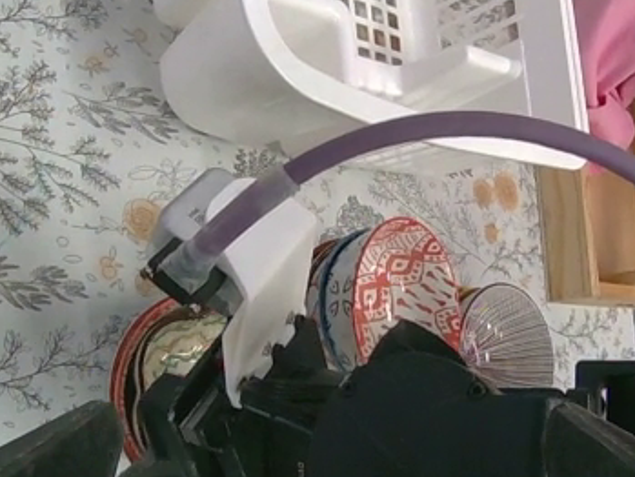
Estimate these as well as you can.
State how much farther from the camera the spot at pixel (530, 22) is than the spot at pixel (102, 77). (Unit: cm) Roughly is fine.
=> The depth of the spot at pixel (530, 22) exceeds that of the spot at pixel (102, 77) by 11 centimeters.
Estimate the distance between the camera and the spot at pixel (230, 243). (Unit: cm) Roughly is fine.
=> The camera sees the spot at pixel (230, 243) at a depth of 23 centimeters.
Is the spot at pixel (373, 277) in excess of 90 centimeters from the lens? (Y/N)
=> N
